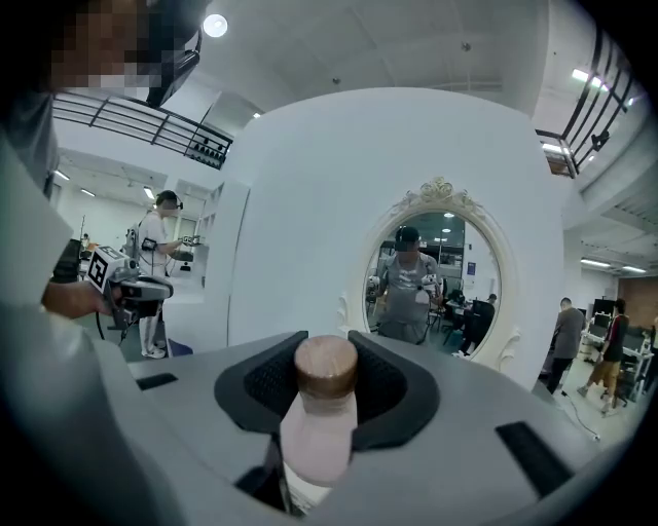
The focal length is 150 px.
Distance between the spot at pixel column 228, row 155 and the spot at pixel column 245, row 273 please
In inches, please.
I'd say 114.3 in.
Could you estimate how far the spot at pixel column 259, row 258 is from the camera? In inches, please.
The spot at pixel column 259, row 258 sits about 40.8 in away.
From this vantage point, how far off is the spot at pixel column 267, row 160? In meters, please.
About 1.207 m.
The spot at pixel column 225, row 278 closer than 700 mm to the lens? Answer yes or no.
No.
